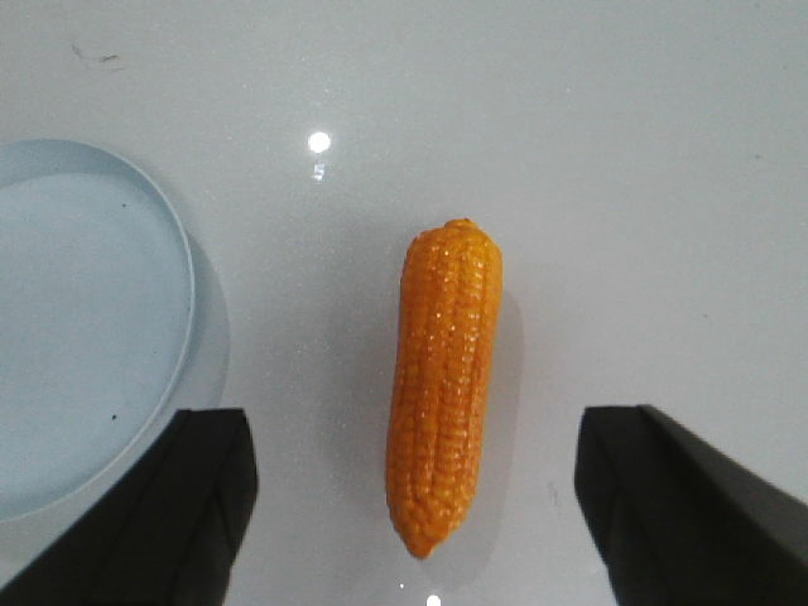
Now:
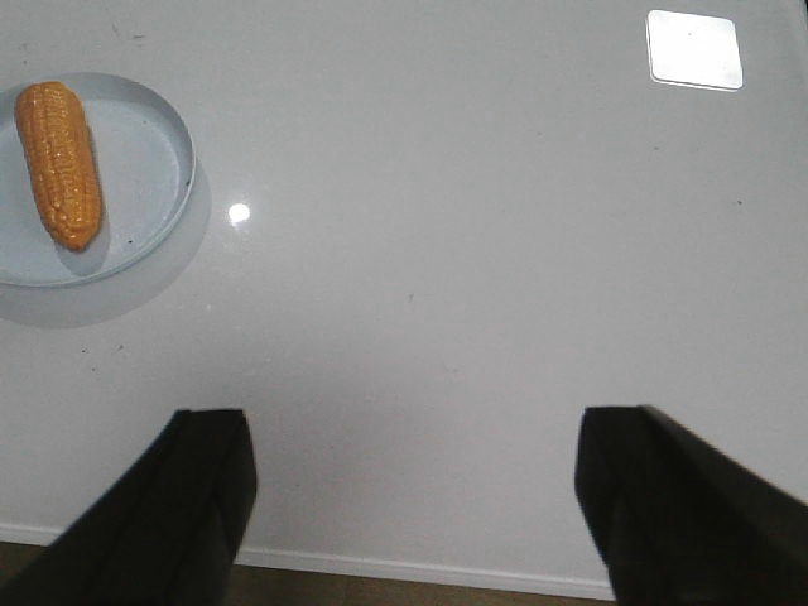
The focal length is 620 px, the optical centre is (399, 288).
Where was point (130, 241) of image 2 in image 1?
[114, 417]
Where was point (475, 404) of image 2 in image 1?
out of view
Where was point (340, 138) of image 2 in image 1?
[421, 205]
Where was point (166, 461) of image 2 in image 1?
on the gripper
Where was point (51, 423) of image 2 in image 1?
out of view
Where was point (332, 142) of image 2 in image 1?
[409, 213]
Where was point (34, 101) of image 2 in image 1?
out of view
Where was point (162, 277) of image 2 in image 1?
hidden
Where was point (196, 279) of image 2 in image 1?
hidden
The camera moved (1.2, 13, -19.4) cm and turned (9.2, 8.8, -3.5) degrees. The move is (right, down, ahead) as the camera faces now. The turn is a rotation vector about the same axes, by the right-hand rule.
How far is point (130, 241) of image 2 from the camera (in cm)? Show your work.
Match in image 1: (114, 417)
Lens distortion: small
Corrected for the turn = (114, 417) rotated by (-9.2, -8.8, 3.5) degrees = (-41, 519)
Disparity in y = 519 - 241 = 278 px
Pixels from centre = 519 - 288 = 231 px
Depth = (focal length · move down - pixels from centre · move ahead) / disparity = (620 · 13 - 231 · (-19.4)) / 278 = (8060 - (-4481.4)) / 278 = 12541.4 / 278 = 45.1 cm
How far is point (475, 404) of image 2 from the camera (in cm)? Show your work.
Match in image 1: out of view, so can't triangulate
Depth by eye ≈ 42.1 cm
